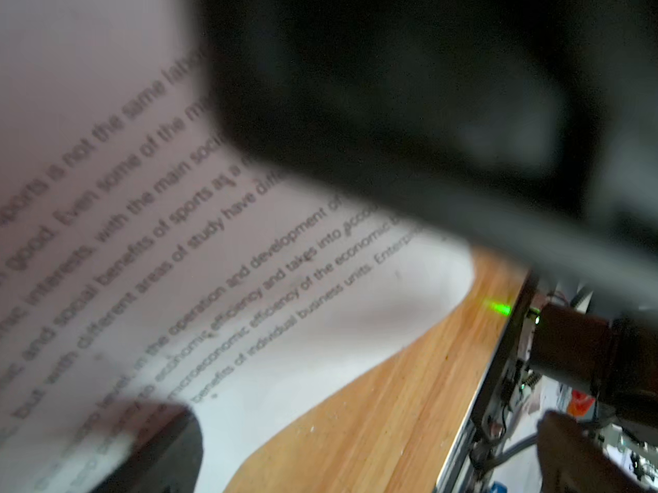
[INFO] camera depth of the files located at (237, 307): 4.1 inches
[INFO] est. distance the surface at (185, 406) to the green glint located at (497, 308): 9.2 inches
[INFO] estimated 3D distance, the surface at (204, 422) to the surface at (453, 345): 6.3 inches
[INFO] the green glint located at (497, 308) observed depth: 10.3 inches
